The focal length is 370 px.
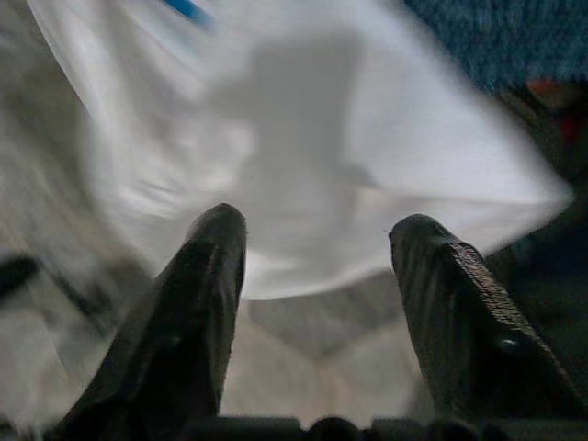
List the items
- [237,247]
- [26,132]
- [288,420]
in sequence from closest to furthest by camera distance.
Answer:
1. [288,420]
2. [237,247]
3. [26,132]

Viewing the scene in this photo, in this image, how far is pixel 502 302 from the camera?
61 mm

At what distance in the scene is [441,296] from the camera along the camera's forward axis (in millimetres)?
72

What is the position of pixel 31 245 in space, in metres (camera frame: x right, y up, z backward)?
(-0.511, -0.058, -0.717)

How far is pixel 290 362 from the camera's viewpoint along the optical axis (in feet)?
2.548

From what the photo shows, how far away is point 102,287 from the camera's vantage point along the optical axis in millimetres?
724

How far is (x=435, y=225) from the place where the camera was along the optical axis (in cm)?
8.9

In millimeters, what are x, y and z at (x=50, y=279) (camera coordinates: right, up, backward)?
(-464, -122, -703)

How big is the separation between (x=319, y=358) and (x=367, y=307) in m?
0.174

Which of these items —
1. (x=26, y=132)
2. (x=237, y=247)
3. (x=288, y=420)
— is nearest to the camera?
(x=288, y=420)

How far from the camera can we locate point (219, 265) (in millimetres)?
68

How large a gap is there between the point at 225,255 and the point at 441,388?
4.8 centimetres

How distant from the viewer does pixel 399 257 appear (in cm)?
9.7

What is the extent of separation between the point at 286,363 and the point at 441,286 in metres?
0.762

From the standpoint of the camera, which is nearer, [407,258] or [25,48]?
[407,258]

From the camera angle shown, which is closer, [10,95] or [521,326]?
[521,326]

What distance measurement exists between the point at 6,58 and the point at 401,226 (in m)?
1.138

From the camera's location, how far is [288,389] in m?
0.755

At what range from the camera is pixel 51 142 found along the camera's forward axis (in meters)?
0.833

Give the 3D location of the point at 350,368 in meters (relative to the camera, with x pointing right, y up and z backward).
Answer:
(0.125, -0.337, -0.813)

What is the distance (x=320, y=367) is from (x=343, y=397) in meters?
0.079

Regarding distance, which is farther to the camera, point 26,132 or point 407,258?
point 26,132

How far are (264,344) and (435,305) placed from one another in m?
0.748
